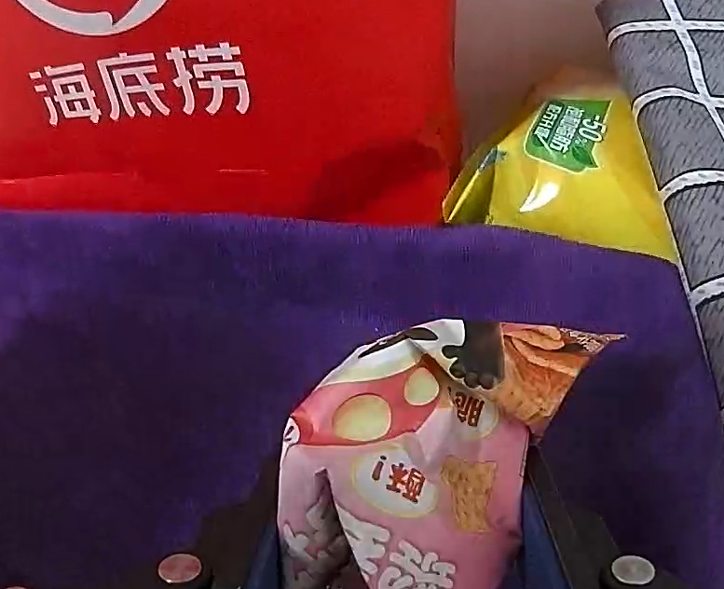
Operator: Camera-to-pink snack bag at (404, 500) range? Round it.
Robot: Close to 9cm.
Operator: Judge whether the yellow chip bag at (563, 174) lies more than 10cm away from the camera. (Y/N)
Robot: Y
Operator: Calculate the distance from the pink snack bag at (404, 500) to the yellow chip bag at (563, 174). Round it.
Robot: Somewhere around 15cm.
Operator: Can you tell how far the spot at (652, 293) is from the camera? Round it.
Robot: Roughly 17cm.
